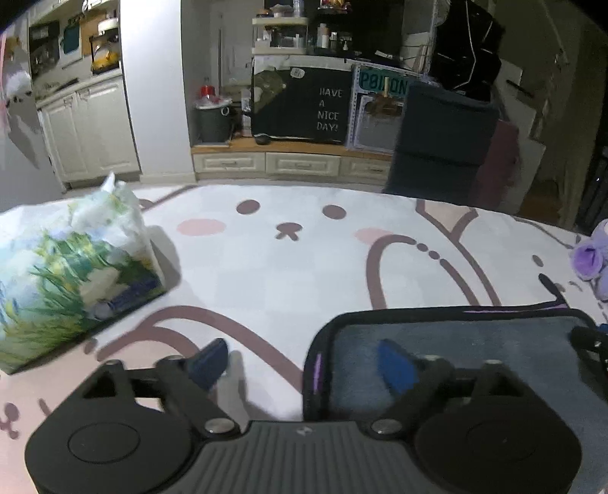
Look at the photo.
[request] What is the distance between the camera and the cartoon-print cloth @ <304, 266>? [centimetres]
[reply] 23 cm
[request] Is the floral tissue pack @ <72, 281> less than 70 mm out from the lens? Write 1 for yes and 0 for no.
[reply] 0
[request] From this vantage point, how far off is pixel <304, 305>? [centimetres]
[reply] 20 cm
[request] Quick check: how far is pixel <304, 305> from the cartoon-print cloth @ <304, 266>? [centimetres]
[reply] 4 cm
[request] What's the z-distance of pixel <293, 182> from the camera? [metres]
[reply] 1.84 m
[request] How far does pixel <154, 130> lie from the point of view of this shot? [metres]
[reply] 1.54 m
